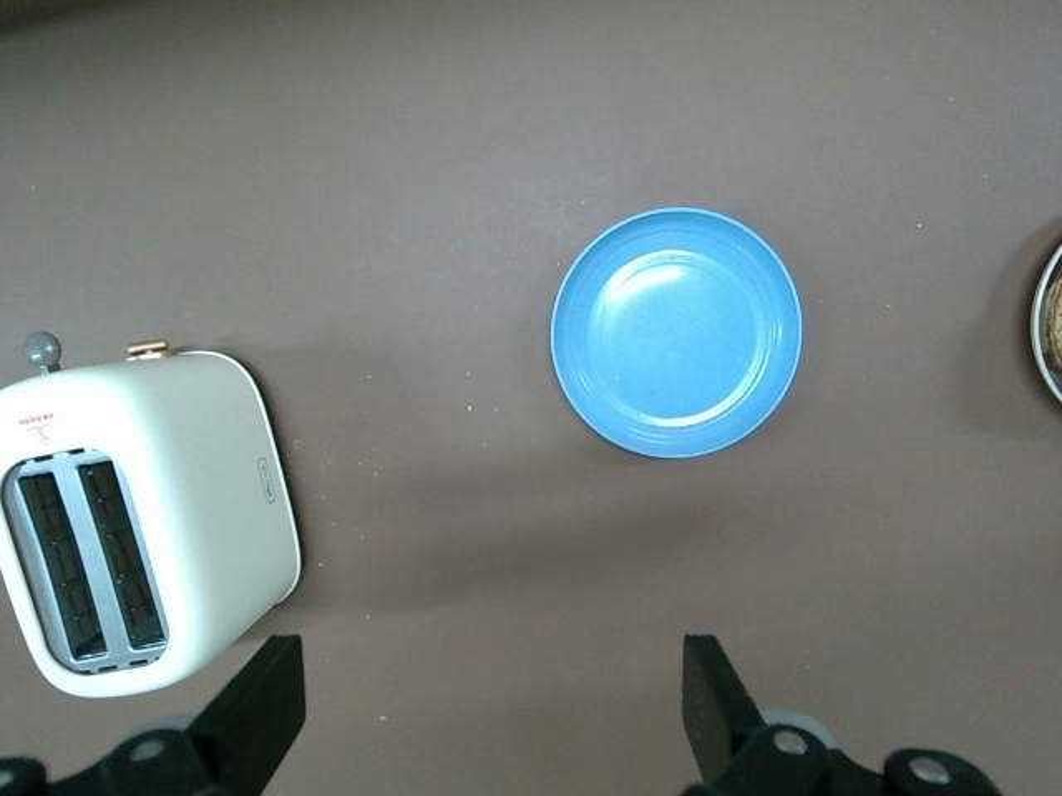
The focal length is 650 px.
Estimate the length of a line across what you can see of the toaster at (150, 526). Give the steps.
True size ~ 26.1 cm
Opposite edges: (150, 342), (150, 689)
Apparent size = 689 - 342 = 347 px
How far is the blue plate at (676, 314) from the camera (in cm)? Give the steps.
True size ~ 19.8 cm
Opposite edges: (551, 332), (800, 332)
Apparent size = 800 - 551 = 249 px
Depth = focal length * true size / apparent size = 650 * 19.8 / 249 = 51.7 cm
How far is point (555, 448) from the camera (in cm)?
55.2
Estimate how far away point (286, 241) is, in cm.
54.1
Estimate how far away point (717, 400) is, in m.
0.53
